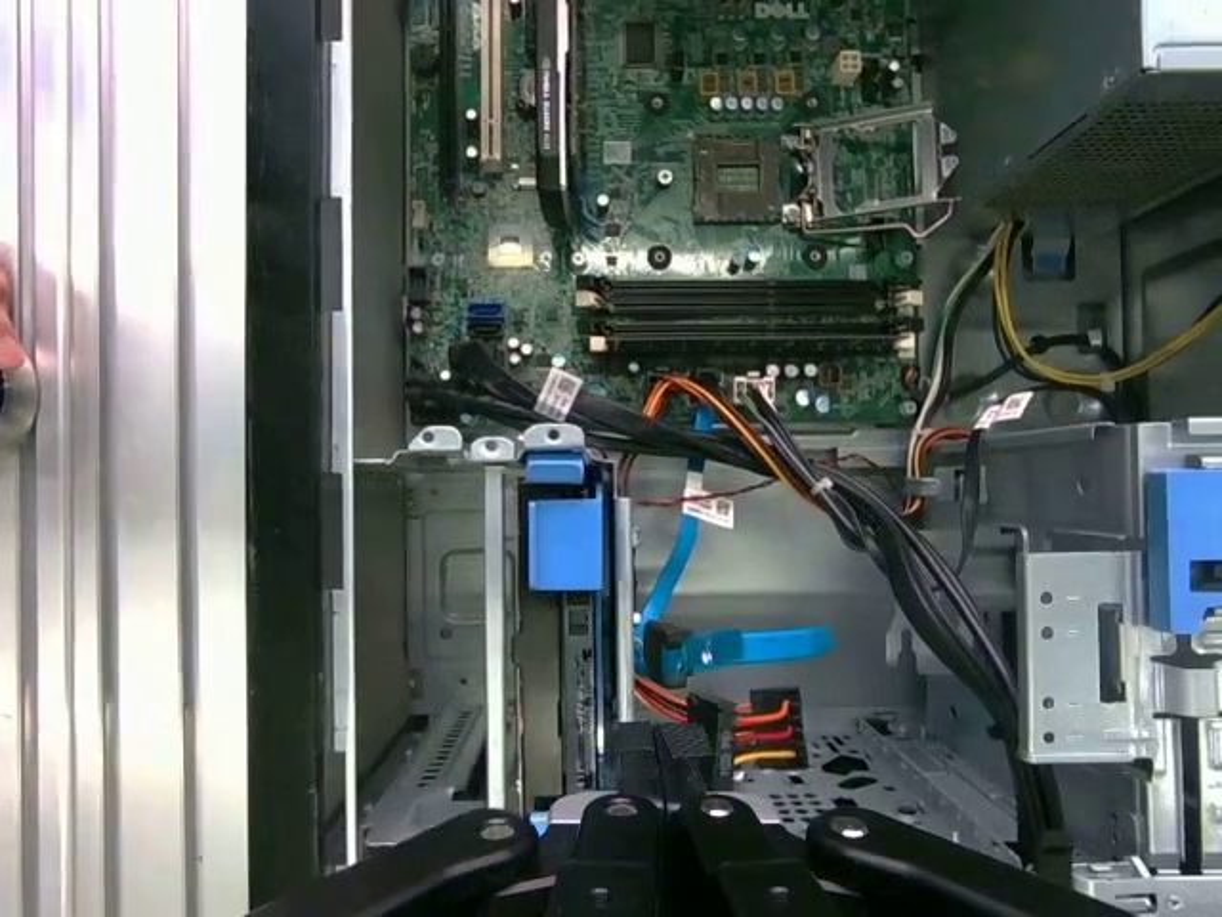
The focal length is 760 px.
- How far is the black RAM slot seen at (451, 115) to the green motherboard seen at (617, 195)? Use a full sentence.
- In the real scene, the black RAM slot seen at (451, 115) and the green motherboard seen at (617, 195) are separated by 8.7 centimeters, point to point.
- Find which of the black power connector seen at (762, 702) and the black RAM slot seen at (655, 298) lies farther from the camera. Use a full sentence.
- Measured from the camera, the farther of the black power connector seen at (762, 702) and the black RAM slot seen at (655, 298) is the black RAM slot.
